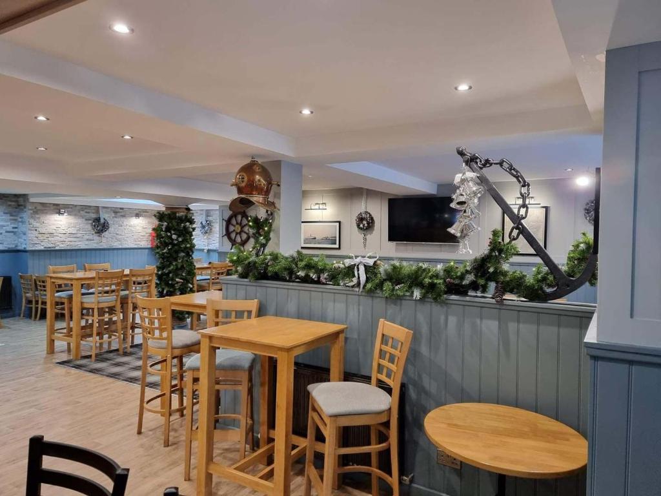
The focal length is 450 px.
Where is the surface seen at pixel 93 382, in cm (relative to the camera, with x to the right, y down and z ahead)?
(-246, 139, 465)

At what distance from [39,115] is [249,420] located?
281 cm

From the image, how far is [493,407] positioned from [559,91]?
2.18 meters

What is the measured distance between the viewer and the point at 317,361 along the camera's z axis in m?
3.20

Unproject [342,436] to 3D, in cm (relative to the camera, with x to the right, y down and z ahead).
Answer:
(8, 120, 285)

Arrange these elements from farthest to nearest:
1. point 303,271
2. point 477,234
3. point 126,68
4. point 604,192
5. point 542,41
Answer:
1. point 477,234
2. point 303,271
3. point 126,68
4. point 542,41
5. point 604,192

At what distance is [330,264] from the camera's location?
3211 millimetres

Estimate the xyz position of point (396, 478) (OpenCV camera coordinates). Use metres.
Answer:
(0.36, 1.25, 2.42)

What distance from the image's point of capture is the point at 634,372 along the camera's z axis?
1575 millimetres

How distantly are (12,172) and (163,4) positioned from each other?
4914 mm

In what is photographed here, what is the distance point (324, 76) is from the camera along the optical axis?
9.37 feet

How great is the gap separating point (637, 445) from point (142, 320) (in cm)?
327

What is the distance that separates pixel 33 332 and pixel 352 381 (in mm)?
6248

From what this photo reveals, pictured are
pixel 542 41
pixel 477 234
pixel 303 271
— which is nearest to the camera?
pixel 542 41

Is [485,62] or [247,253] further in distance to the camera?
[247,253]

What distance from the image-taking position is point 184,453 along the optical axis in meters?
3.01

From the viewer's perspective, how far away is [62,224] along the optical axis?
9.41m

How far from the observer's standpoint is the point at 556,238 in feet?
24.0

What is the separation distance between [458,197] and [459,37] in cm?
81

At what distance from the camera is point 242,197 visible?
429 centimetres

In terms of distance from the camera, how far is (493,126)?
361 centimetres

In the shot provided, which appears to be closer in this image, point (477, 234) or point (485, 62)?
point (485, 62)

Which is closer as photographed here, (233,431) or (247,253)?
(233,431)
